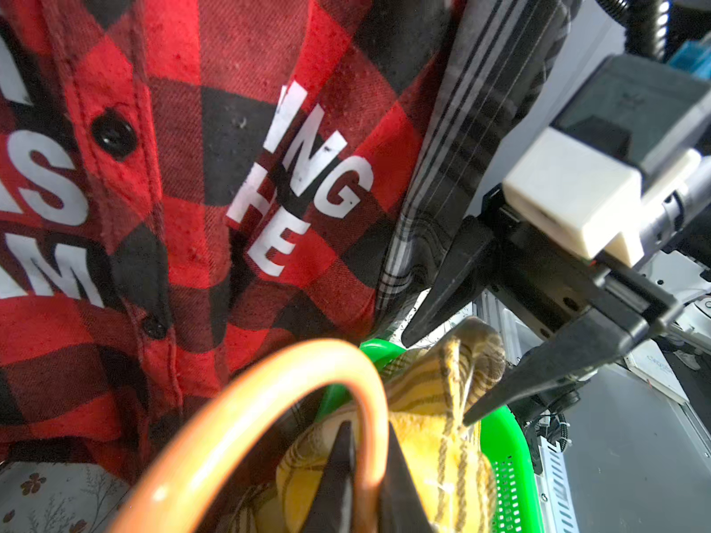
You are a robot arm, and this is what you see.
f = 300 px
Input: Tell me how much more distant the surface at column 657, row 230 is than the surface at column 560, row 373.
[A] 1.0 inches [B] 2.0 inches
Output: [A] 1.0 inches
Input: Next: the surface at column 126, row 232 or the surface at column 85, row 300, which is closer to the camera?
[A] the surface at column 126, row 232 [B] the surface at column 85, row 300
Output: [A] the surface at column 126, row 232
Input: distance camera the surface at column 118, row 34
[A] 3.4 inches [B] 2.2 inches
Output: [A] 3.4 inches
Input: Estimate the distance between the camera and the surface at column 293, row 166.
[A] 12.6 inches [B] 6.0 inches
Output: [B] 6.0 inches
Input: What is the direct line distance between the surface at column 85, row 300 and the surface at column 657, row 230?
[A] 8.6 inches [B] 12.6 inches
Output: [B] 12.6 inches
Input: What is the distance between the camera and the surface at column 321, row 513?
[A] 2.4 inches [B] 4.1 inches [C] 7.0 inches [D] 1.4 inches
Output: [A] 2.4 inches
